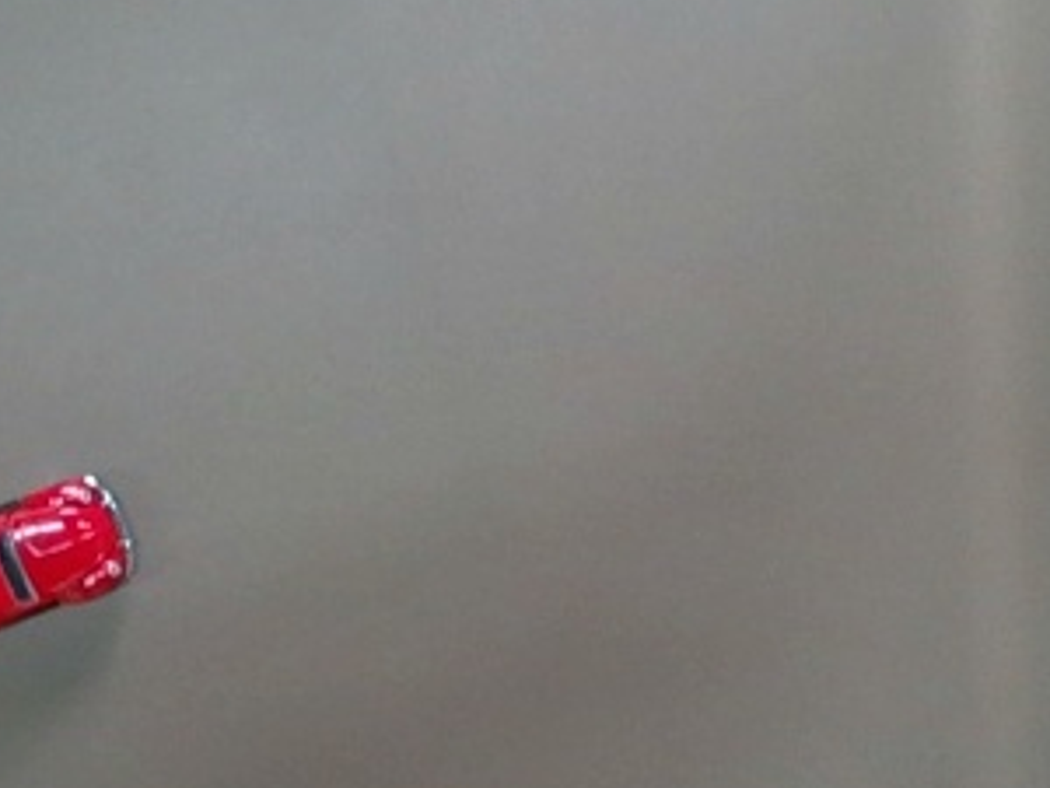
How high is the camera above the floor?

55 cm

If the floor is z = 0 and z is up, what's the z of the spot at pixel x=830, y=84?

0 cm

